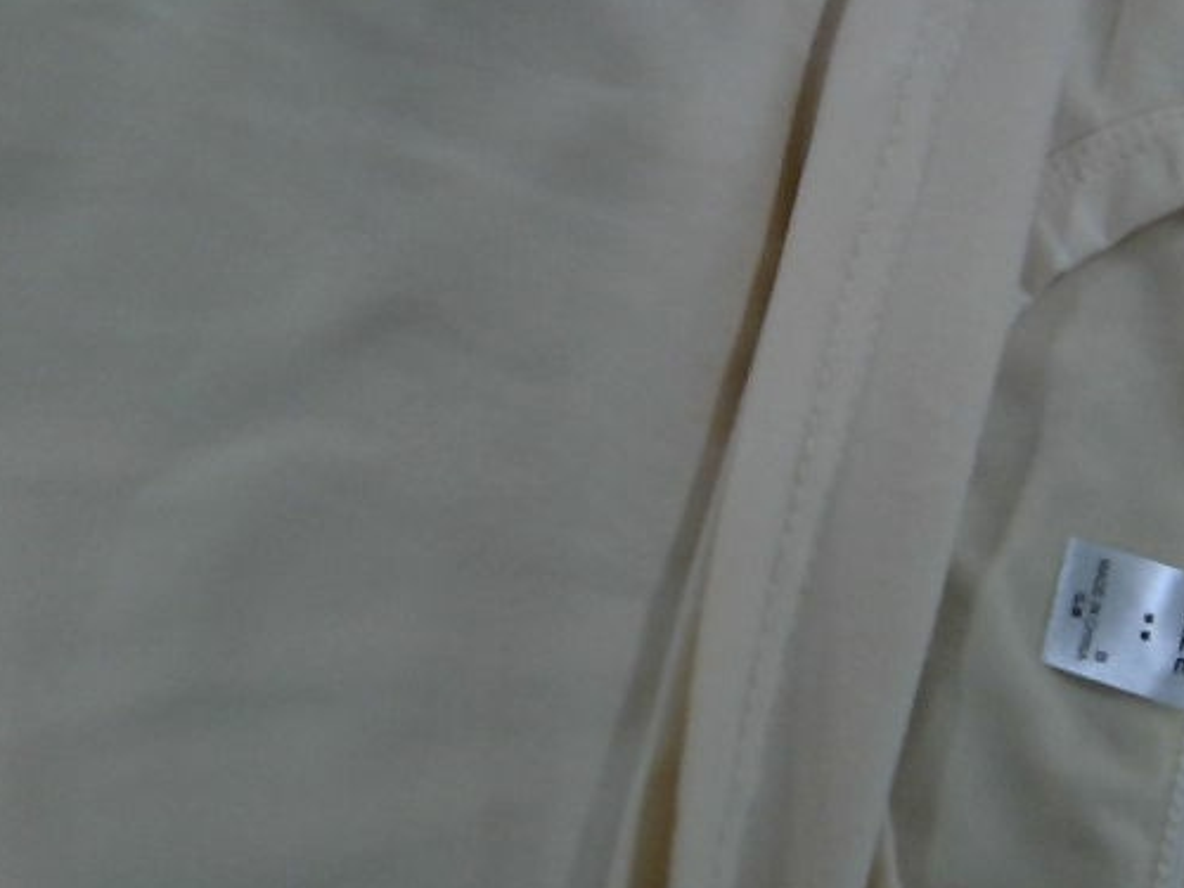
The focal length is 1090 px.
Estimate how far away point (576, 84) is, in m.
0.17
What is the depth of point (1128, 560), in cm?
17.2
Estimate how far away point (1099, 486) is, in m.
0.17
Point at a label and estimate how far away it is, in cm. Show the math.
Position in the image: (1133, 619)
Edges: (1113, 686), (1151, 559)
Size in the image = sqrt((1151 - 1113)^2 + (686 - 559)^2) = 133 px
Physical size ≈ 2.1 cm
Distance from the camera = focal length * physical size / size in the image = 1090 * 2.1 / 133 = 17.2 cm
